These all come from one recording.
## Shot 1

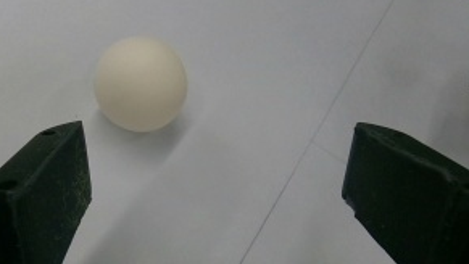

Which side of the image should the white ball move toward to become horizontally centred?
right

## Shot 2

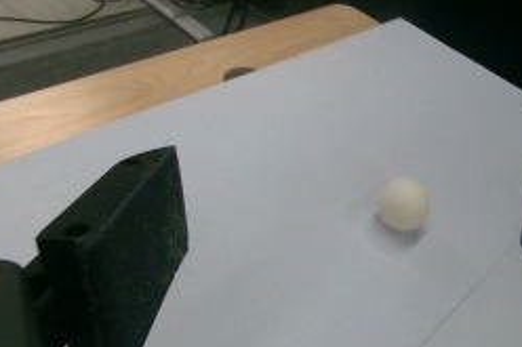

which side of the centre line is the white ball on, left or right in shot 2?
right

